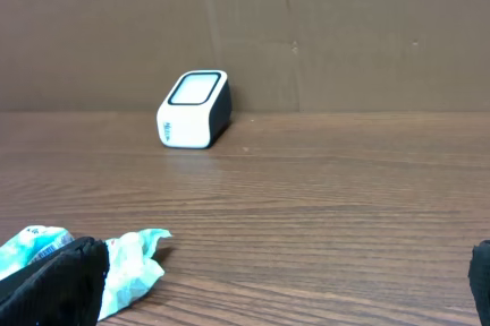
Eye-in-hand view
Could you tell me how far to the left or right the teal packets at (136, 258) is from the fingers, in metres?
left by 0.136 meters
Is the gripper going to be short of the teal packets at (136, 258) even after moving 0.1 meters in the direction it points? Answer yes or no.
yes
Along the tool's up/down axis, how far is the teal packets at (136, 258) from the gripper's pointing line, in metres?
down by 0.162 meters
